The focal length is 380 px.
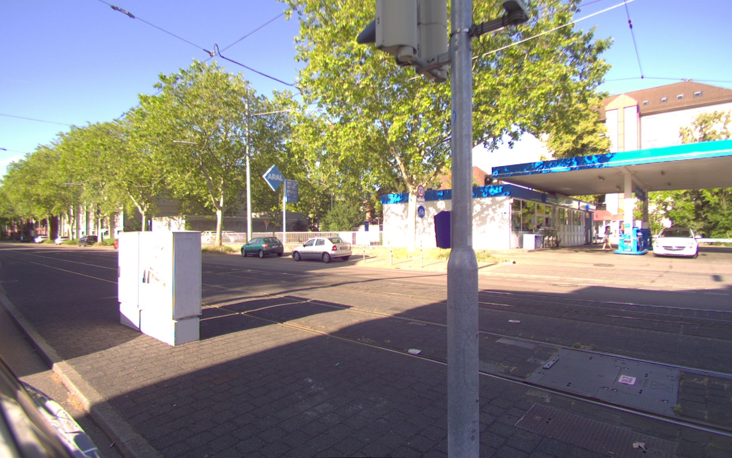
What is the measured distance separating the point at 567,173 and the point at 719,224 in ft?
114

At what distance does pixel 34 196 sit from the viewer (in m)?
56.8

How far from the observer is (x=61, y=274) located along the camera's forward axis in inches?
562

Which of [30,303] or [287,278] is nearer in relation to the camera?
[30,303]

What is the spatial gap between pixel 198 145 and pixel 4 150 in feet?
41.2

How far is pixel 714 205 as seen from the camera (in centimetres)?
4077

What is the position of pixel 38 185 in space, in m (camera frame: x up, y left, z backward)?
(6.28, 49.61, -58.57)

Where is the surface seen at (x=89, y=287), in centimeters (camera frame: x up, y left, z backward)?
(-158, 735, -1032)

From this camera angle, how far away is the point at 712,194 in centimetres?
3569

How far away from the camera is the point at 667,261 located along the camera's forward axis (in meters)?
16.6

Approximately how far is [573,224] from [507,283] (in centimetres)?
2809

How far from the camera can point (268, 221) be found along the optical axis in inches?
2005

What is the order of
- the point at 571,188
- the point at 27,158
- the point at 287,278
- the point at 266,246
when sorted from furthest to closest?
the point at 27,158, the point at 571,188, the point at 266,246, the point at 287,278

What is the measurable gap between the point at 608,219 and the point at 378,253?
126 feet

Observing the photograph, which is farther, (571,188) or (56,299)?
(571,188)

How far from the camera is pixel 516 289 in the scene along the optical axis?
31.0 ft

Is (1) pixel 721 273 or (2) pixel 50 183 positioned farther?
(2) pixel 50 183

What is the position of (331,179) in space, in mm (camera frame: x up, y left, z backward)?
(7493, 4645, -60566)

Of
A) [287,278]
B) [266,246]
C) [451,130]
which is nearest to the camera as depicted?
[451,130]

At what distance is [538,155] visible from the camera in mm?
60931

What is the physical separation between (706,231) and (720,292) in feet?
143

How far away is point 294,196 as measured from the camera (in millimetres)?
32402

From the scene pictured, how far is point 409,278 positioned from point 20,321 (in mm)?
9367
